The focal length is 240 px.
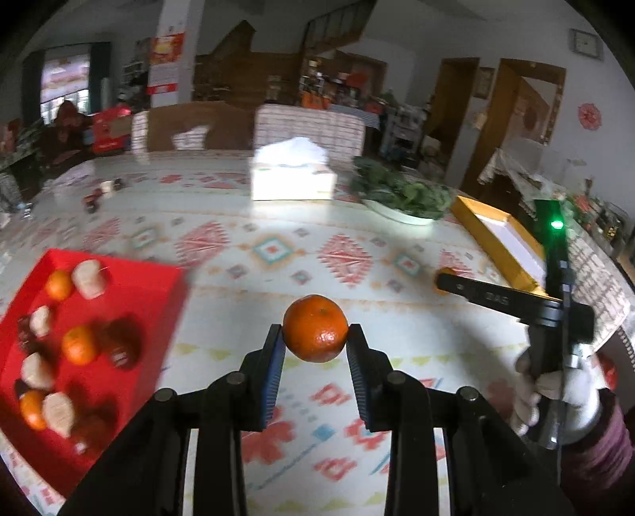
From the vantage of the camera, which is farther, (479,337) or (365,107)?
(365,107)

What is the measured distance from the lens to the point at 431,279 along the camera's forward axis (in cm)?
30.3

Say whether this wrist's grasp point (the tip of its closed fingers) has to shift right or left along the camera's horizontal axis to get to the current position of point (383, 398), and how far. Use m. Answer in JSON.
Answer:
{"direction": "right", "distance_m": 0.023}

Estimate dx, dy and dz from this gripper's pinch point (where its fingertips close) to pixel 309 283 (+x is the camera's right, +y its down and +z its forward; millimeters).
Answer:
(-7, -17, 131)

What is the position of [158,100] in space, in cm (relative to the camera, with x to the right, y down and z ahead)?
(-156.0, -165.9, 160.8)

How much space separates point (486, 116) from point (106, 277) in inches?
122.31

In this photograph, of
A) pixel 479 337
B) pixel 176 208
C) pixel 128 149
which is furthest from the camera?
pixel 128 149

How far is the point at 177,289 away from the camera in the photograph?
0.188 metres

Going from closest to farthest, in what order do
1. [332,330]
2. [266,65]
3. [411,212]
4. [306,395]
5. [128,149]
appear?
[332,330]
[306,395]
[411,212]
[128,149]
[266,65]

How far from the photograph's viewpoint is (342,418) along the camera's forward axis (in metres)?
0.159

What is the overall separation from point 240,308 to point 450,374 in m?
0.215

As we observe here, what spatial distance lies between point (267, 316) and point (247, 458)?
12.8cm

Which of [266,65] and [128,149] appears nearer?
[128,149]

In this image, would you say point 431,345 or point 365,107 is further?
point 365,107

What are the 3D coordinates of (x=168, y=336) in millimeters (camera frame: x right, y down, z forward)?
(-123, 58, 172)

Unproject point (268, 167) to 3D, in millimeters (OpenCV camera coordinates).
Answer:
(-74, -155, 352)

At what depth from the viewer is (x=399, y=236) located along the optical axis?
0.371 metres

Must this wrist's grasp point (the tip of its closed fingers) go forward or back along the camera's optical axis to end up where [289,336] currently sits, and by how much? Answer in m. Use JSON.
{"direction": "back", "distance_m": 0.023}

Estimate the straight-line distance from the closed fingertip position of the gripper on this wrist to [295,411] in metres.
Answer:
0.079

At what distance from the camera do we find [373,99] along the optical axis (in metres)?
2.229

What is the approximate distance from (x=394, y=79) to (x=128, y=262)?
490.9 centimetres

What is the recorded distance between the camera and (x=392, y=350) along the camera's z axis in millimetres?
213

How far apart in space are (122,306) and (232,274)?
0.415 feet

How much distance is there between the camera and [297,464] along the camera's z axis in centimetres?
12.7

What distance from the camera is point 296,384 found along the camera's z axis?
0.175m

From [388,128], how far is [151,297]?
397.1 cm

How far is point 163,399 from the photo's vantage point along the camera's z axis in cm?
6.0
